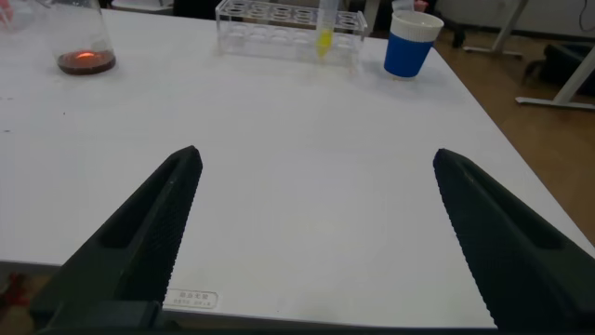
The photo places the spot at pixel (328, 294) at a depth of 23 centimetres.
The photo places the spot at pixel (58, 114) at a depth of 35 centimetres.
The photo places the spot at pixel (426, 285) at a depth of 24 centimetres.
